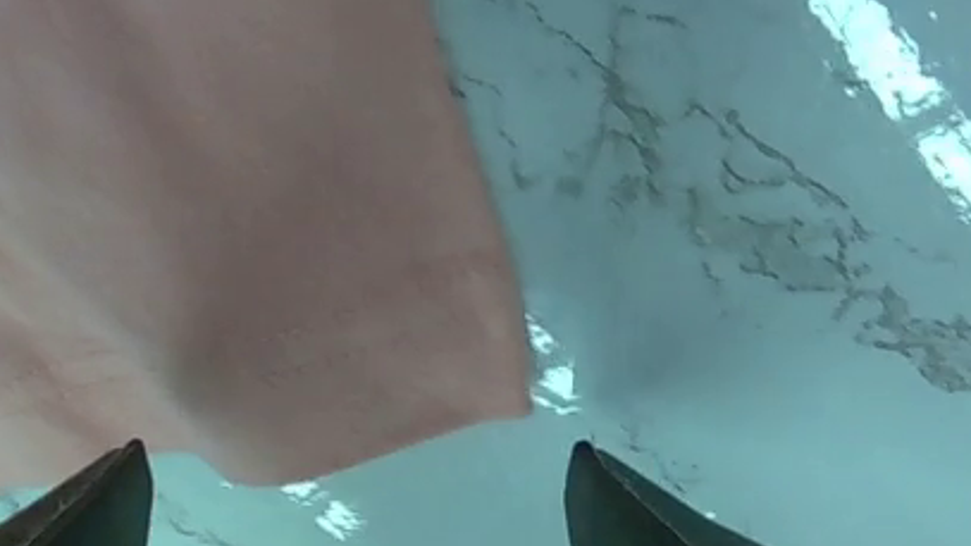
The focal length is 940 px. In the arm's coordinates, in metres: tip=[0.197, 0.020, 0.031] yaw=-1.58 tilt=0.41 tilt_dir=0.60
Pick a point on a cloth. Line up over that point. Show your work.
Cloth: pixel (41, 146)
Where the gripper would land: (384, 400)
Offset right in the image ≈ -0.058 m
Offset up in the image ≈ 0.043 m
Image right, in the arm's axes = (cos(yaw), sin(yaw)) = (cos(-1.58), sin(-1.58)) = (-0.009, -1.000)
Image up, in the arm's axes = (-sin(yaw), cos(yaw)) = (1.000, -0.009)
Move = offset right × image right + offset up × image up = -0.058 × (-0.009, -1.000) + 0.043 × (1.000, -0.009) = (0.044, 0.058) m
Goal = tip + move = (0.197, 0.020) + (0.044, 0.058) = (0.241, 0.078) m
Length of the move = √(0.044² + 0.058²) = 0.073 m
Lined up before moving (within 0.02 m)? 0.073 ≥ 0.02, so no
